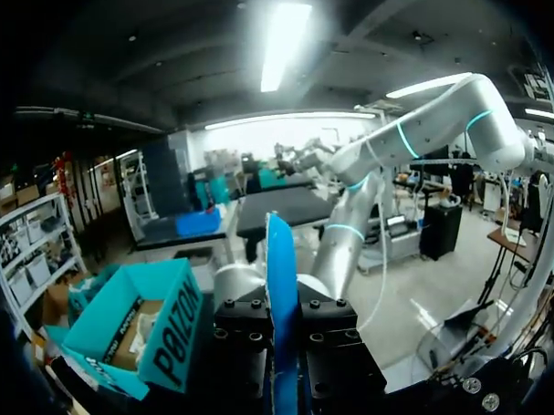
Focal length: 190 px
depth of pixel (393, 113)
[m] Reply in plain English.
About 4.44 m.
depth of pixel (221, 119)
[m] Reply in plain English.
About 4.72 m.
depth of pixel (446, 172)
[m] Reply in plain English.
About 1.36 m.
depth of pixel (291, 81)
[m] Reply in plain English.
About 3.66 m.
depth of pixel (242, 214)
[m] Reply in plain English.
About 1.49 m.
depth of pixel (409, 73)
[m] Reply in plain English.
About 2.54 m.
